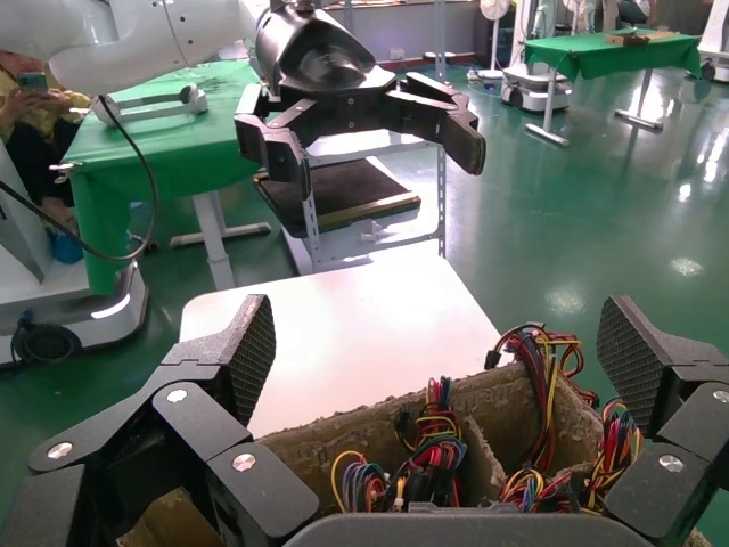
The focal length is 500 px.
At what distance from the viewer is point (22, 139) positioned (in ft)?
5.677

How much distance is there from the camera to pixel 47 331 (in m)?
1.753

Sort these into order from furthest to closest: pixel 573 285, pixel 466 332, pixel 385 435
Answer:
pixel 573 285
pixel 466 332
pixel 385 435

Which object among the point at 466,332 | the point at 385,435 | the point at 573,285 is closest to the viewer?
the point at 385,435

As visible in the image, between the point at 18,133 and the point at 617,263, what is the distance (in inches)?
89.63

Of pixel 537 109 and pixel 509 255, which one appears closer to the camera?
pixel 509 255

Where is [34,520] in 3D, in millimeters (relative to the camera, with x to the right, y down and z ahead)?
(-47, 35, 74)

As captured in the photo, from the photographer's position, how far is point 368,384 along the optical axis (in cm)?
83.5

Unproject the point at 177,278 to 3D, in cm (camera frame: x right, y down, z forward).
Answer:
(-81.8, 2.3, 225.5)

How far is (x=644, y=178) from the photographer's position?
8.863ft

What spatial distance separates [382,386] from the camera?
2.722 feet

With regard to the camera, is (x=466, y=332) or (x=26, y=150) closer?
(x=466, y=332)

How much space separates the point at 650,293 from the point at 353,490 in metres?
1.864

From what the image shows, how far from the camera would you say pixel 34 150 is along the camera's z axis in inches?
69.28

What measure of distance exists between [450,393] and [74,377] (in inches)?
68.17

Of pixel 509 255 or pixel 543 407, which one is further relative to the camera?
pixel 509 255

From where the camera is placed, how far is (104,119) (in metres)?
1.472

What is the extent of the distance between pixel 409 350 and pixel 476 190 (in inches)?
77.90

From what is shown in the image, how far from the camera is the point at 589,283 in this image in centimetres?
194.4

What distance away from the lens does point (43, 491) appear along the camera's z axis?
0.260 ft

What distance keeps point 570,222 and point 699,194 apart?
80.9 centimetres

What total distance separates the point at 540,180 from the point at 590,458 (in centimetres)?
261.0

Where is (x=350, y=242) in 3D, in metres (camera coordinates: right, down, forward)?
(-0.044, -0.106, 1.701)
